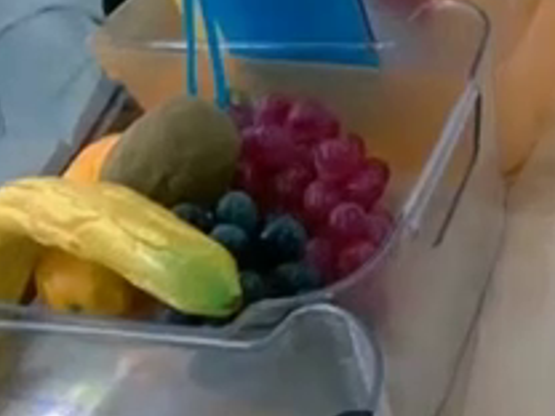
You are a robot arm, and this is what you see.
point 422,220 vs the banana located at 94,244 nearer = Point 422,220
sensor-to-point 329,294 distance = 26.2 cm
estimated depth of point 28,326 = 32.7 cm
straight-line distance the banana located at 94,244 to point 9,62 = 17.0 cm
depth margin point 137,102 over point 321,204 = 14.5 cm
